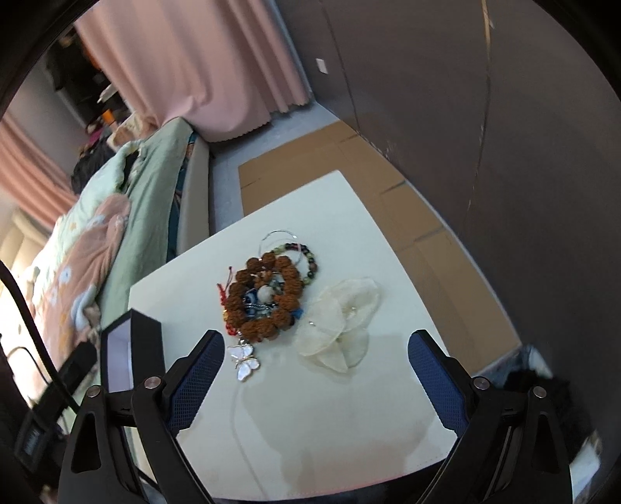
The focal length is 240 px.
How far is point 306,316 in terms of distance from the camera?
8.63 inches

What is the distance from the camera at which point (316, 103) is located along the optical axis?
1398 millimetres

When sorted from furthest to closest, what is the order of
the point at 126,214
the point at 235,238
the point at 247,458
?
the point at 126,214
the point at 235,238
the point at 247,458

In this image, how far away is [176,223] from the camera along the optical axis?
69.1 cm

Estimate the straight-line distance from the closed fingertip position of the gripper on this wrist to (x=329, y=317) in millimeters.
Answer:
74

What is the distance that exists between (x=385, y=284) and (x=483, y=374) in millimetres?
512

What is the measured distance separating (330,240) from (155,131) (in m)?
1.513

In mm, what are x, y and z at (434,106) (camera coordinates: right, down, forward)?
(297, -396, 438)

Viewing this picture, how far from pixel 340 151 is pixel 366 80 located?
1.304ft

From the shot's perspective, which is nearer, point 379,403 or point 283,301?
point 379,403

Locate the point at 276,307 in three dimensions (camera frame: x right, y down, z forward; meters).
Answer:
(-0.037, 0.040, 0.236)

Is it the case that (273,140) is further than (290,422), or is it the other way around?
(273,140)

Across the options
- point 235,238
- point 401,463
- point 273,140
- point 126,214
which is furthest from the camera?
point 273,140

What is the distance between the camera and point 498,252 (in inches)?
18.36

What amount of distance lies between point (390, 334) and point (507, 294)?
20.54 inches

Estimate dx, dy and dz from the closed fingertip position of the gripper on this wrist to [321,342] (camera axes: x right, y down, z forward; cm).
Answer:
(0.5, 2.7, 6.4)

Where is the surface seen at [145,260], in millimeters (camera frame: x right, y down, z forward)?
(-387, -14, 452)

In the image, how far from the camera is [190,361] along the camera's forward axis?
0.080 m

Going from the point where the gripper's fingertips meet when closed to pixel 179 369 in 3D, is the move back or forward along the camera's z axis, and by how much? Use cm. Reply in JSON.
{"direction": "back", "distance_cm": 5.5}

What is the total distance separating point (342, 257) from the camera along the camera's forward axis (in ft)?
0.821

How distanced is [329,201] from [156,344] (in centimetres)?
30.1

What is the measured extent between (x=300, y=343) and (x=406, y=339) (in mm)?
92

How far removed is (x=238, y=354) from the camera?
229 millimetres

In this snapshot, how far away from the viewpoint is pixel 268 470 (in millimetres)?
166

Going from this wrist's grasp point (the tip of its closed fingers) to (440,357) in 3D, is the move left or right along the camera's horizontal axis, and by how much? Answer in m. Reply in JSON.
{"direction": "right", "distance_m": 0.049}

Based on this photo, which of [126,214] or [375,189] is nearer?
[126,214]

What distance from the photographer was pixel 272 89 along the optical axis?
1173 mm
